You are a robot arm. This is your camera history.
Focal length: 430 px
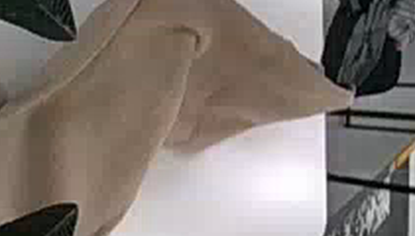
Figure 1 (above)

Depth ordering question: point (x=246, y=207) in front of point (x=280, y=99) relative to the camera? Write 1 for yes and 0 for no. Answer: 0
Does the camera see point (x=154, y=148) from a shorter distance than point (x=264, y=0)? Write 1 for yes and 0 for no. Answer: 1
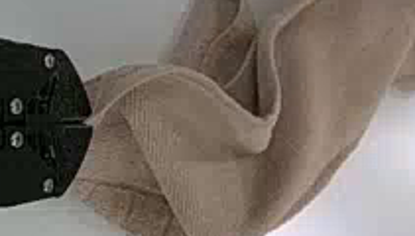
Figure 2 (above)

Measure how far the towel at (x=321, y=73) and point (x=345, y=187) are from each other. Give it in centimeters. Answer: 15.6 centimeters
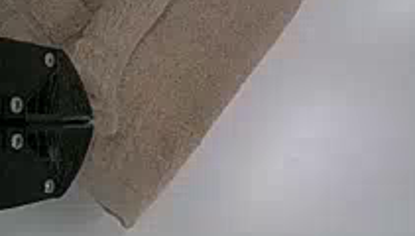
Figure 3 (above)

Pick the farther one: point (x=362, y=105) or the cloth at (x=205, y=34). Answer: Point (x=362, y=105)
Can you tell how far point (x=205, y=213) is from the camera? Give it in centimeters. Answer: 31.1 centimeters
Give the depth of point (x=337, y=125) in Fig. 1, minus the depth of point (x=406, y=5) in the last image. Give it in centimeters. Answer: 250.0 centimeters
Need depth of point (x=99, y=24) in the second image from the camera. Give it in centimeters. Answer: 26.8 centimeters
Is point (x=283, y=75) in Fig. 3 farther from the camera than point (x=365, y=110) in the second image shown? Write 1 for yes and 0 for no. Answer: 1
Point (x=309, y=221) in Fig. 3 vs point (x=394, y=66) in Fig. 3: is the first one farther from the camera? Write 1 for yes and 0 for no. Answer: 0
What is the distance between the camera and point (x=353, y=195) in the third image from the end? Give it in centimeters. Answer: 335.2 centimeters
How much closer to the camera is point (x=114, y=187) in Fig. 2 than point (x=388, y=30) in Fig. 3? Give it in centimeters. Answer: 18.3 centimeters
